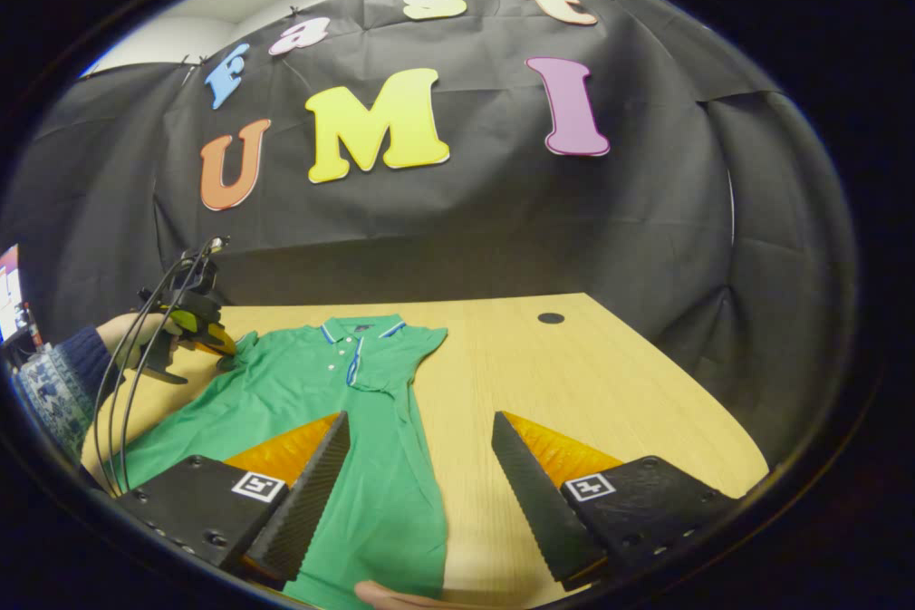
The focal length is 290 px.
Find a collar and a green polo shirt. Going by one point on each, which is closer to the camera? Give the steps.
Collar: at (385, 323), depth ≈ 56.7 cm
Green polo shirt: at (313, 371), depth ≈ 41.3 cm
Compare the depths: 41.3 < 56.7
Closer: green polo shirt
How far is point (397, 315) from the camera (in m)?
0.591
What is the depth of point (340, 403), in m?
0.338
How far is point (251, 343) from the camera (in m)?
0.502
